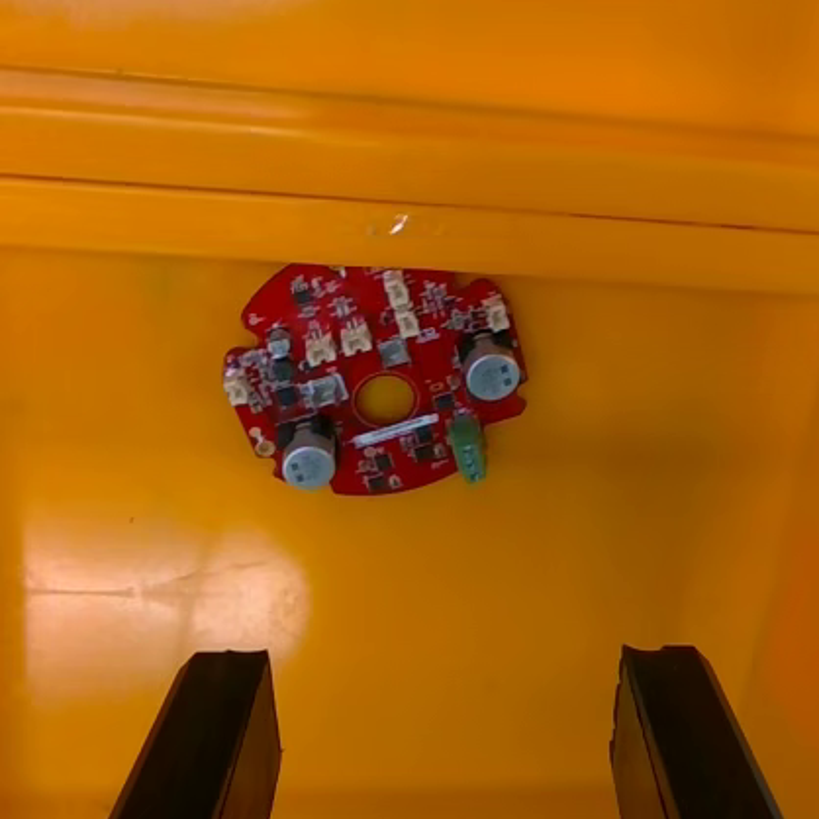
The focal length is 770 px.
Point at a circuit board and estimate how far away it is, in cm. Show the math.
Position in the image: (312, 357)
Endpoints: (223, 374), (515, 389)
Span in the image = √((515 − 223)² + (389 − 374)²) = 292 px
True span ≈ 8.8 cm
Distance from the camera = focal length × true span / span in the image = 770 × 8.8 / 292 = 23.2 cm
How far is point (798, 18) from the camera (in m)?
0.232
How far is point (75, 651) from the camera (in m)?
0.272
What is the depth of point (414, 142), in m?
0.169
